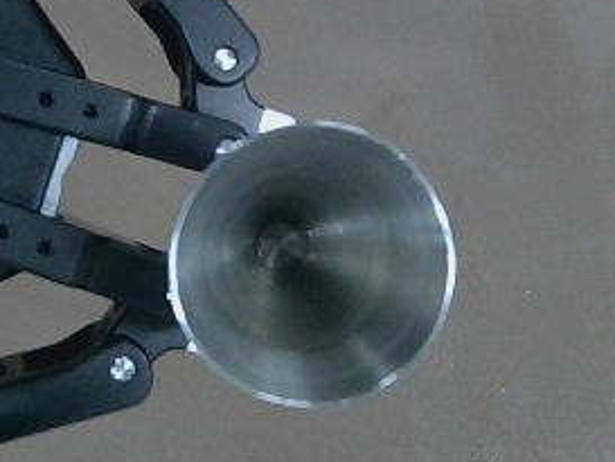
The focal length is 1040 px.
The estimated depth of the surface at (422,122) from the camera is 17 in.
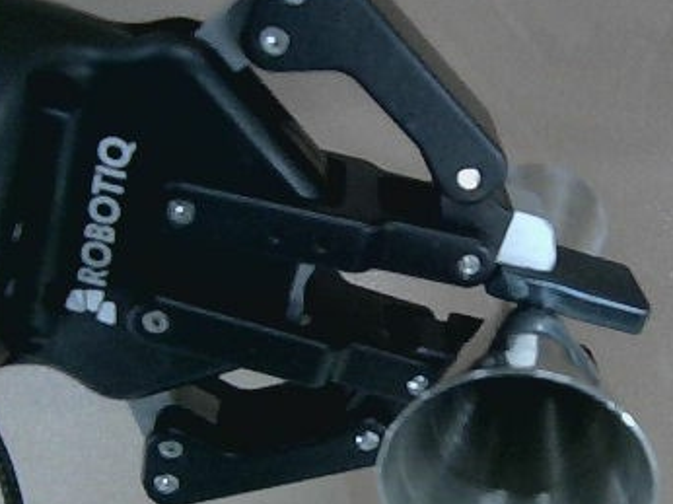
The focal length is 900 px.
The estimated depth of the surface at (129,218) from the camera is 7 in.
